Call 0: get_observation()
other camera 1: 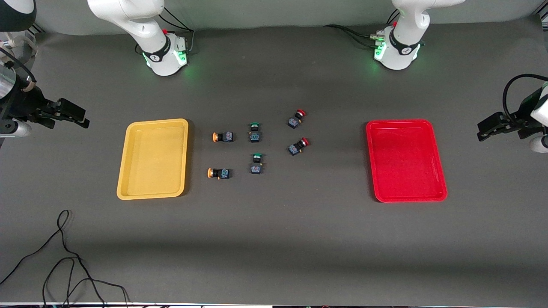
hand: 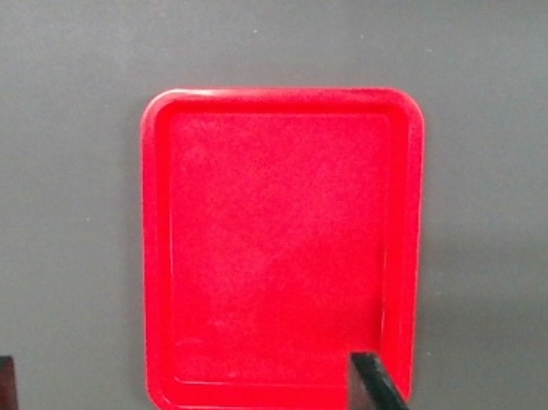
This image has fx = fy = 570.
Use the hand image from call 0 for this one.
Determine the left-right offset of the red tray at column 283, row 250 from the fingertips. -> 7.4 centimeters to the right
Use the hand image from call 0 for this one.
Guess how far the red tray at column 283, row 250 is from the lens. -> 57.8 centimeters
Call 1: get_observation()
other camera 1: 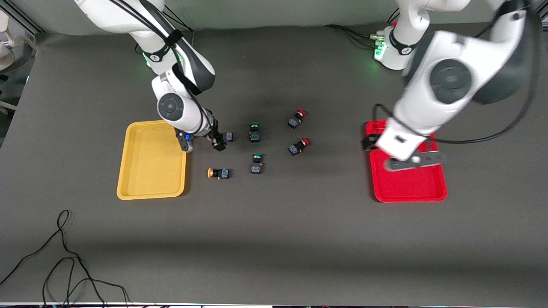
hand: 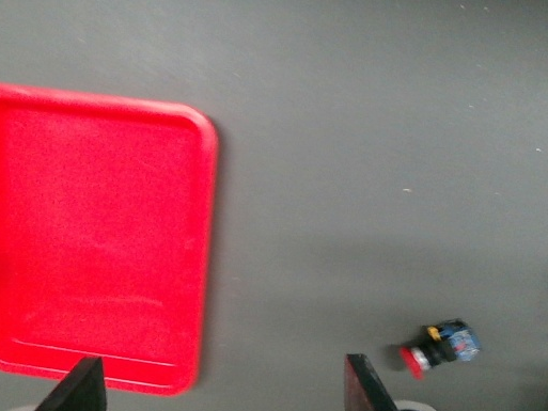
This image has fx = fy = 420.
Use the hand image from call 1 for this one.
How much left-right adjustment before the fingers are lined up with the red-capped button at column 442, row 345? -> 21.9 centimeters to the right
